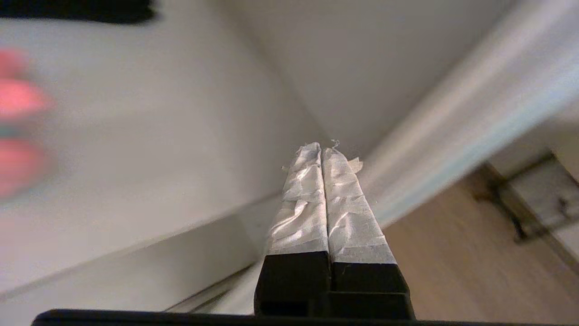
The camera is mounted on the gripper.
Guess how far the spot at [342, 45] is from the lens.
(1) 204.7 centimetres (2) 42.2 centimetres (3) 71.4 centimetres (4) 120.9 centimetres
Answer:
2
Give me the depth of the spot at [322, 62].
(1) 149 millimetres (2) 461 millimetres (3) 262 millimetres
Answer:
2
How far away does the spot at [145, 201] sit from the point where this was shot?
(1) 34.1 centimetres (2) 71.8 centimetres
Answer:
1
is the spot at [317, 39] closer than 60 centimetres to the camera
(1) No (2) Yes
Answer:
2
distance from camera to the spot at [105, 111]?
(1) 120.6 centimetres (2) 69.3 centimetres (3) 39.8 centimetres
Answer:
3
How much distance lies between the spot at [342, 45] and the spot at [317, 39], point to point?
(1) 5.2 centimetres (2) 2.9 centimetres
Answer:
1
